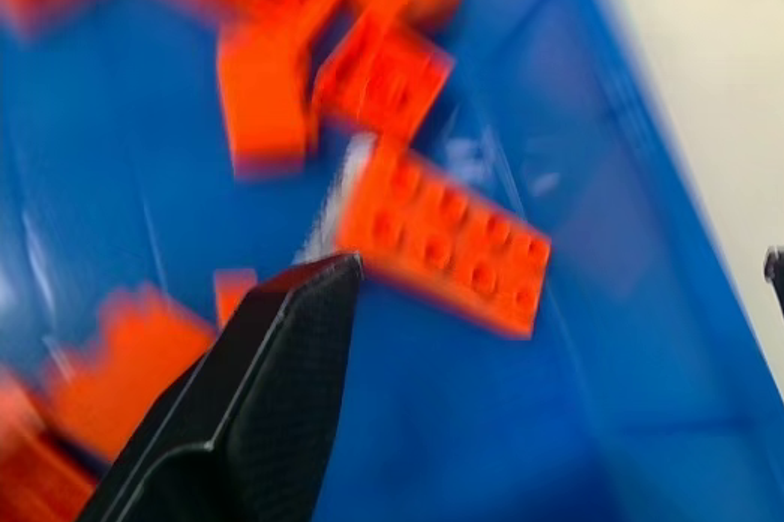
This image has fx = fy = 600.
* **longest side of the orange block at column 424, row 234:** 6 cm
* **required jaw opening for the orange block at column 424, row 234:** 3 cm
